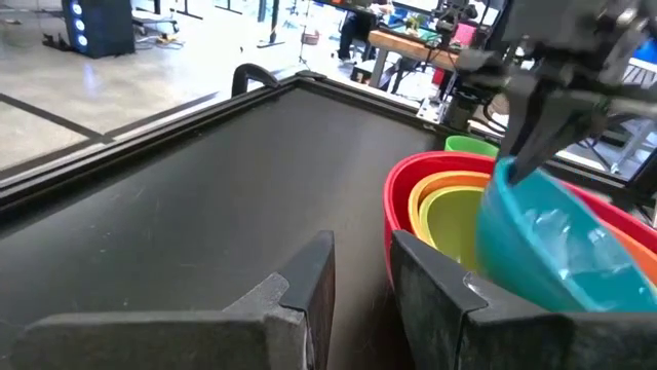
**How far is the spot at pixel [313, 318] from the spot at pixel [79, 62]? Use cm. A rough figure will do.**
about 344 centimetres

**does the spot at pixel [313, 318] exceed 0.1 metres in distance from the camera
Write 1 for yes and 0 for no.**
0

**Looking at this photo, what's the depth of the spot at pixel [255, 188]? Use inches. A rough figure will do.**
about 15 inches

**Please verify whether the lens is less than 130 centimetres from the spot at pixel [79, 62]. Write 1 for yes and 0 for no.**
0

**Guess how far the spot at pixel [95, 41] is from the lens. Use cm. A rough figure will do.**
about 269 centimetres

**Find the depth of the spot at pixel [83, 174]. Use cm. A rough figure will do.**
about 33 centimetres

